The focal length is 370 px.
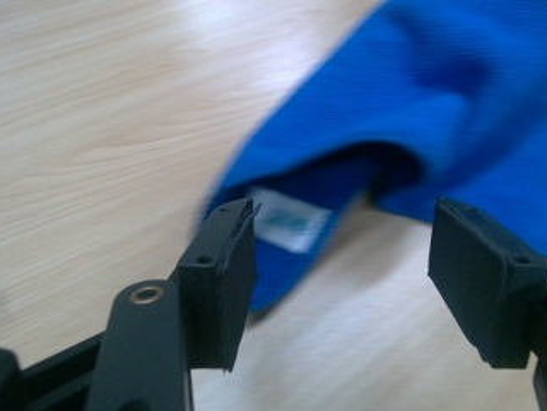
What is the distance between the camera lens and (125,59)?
0.834 ft

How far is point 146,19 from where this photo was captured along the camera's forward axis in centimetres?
28.3

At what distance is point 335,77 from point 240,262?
0.126 meters

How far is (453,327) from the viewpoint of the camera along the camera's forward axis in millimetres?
139

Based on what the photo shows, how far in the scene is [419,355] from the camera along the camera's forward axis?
0.134 m

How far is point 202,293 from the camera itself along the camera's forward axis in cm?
7.2

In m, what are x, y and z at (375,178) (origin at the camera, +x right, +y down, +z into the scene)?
(0.049, -0.013, 0.174)

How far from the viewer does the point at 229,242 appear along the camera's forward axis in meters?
0.081

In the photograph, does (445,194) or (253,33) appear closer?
(445,194)

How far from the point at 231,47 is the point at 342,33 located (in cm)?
8.0

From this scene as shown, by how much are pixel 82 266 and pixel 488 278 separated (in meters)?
0.155

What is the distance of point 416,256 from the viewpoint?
158 mm

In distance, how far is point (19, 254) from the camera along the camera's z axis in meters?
0.169

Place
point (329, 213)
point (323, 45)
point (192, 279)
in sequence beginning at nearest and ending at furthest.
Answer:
point (192, 279), point (329, 213), point (323, 45)

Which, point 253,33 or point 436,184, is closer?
point 436,184

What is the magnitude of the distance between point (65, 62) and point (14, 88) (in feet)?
0.112

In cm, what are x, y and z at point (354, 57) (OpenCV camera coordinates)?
(4.1, -7.4, 18.3)

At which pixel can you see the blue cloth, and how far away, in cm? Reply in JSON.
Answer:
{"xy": [455, 129], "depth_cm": 15.9}
